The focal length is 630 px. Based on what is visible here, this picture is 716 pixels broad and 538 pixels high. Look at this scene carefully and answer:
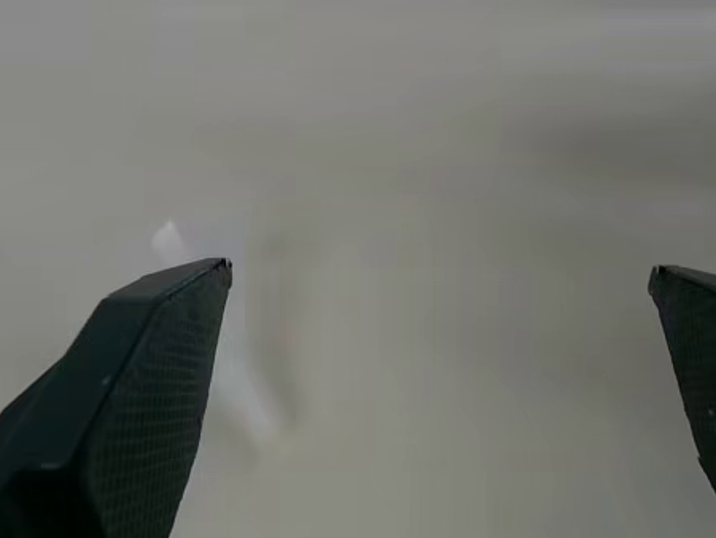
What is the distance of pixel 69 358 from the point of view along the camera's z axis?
2.65 inches

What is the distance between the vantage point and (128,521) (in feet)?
0.22

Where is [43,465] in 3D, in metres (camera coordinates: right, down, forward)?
(-0.028, 0.018, 0.058)

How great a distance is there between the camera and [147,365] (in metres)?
0.07

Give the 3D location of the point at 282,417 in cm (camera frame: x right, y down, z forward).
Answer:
(-2.0, 3.9, 16.9)

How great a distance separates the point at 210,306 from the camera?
0.10 metres

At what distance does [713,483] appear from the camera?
0.260 feet

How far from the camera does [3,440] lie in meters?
0.06

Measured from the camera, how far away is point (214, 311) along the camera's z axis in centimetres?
9.6

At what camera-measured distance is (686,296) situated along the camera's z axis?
0.288 feet

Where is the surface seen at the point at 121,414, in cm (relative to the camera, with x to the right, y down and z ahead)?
(-2.4, 1.5, 6.6)

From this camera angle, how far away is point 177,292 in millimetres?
81
